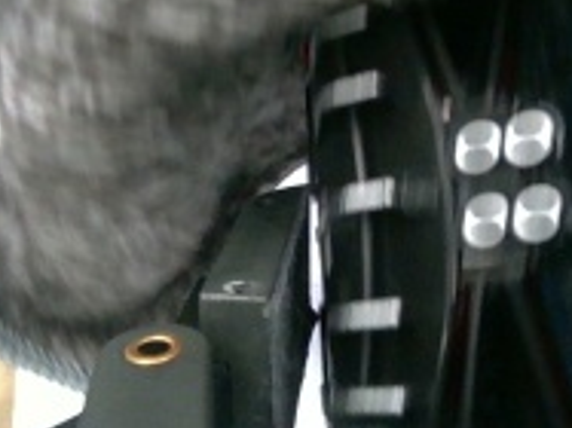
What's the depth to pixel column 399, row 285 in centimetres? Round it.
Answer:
7
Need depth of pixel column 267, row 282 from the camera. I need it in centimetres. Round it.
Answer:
7
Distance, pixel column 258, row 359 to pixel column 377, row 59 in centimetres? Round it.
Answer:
3
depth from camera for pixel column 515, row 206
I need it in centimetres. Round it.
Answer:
7
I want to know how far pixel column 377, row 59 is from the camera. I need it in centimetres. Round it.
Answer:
7
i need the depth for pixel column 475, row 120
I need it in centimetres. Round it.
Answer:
7
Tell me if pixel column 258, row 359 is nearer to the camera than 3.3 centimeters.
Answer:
No
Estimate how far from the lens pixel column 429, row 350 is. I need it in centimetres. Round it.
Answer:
7
